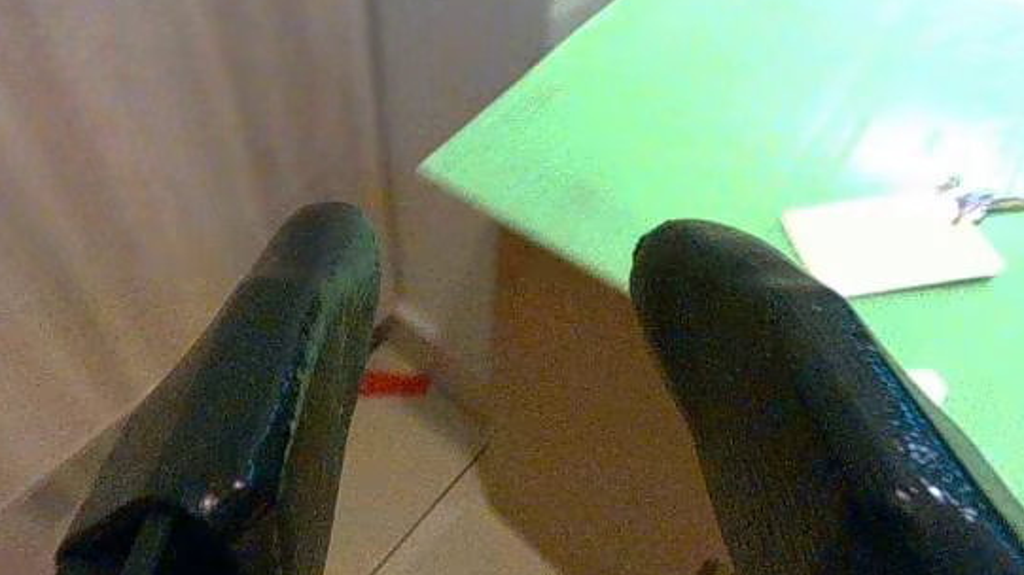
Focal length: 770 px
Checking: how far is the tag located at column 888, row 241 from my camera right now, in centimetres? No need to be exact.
35
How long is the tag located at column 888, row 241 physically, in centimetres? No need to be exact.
9
